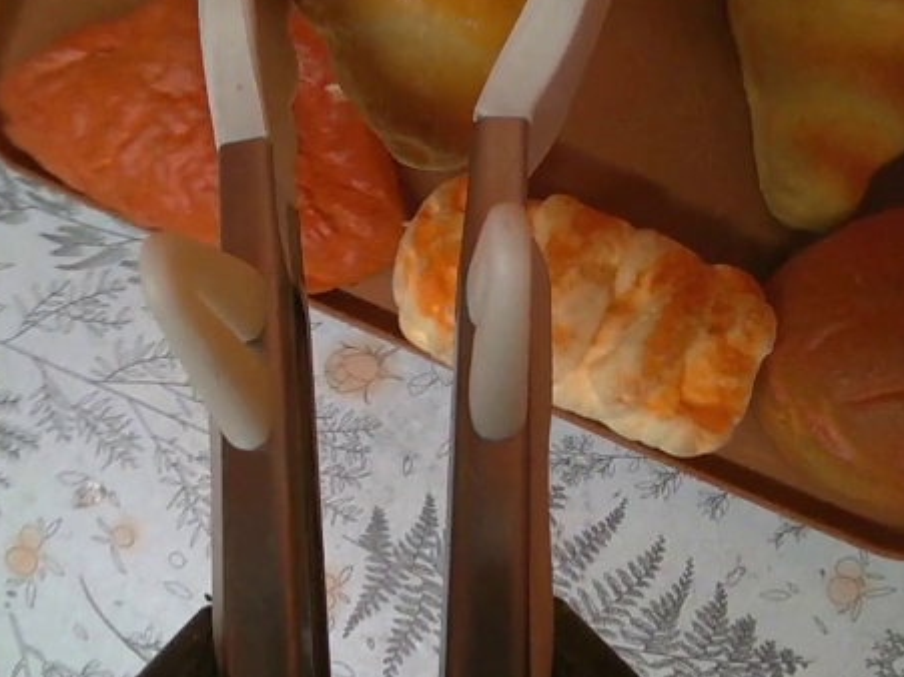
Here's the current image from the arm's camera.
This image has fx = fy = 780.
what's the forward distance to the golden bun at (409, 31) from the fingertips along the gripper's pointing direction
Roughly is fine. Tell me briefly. 6 cm more.
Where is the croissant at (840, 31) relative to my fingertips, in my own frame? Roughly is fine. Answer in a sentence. Move 13 cm right, 6 cm up and 16 cm forward.
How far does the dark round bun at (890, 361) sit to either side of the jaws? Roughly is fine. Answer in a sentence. I'd say 14 cm right.
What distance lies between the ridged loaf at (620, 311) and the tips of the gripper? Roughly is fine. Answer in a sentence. I estimate 15 cm.
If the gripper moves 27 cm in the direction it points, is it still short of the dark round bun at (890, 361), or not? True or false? false
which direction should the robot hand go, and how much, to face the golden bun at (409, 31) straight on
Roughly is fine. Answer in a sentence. The offset is 1 cm right and 7 cm up.
